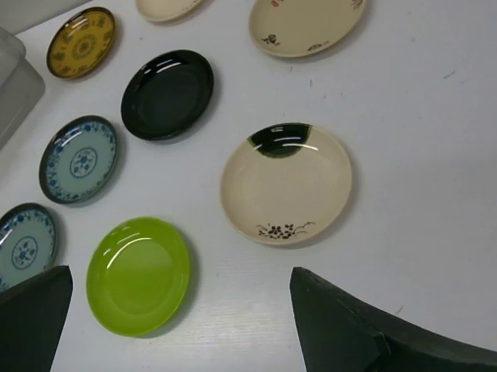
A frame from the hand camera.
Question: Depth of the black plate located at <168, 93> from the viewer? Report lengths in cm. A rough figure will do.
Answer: 57 cm

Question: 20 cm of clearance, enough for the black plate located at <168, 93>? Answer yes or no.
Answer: Yes

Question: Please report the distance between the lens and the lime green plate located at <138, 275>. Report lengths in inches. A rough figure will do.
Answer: 20 in

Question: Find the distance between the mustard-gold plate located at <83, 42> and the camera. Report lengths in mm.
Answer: 700 mm

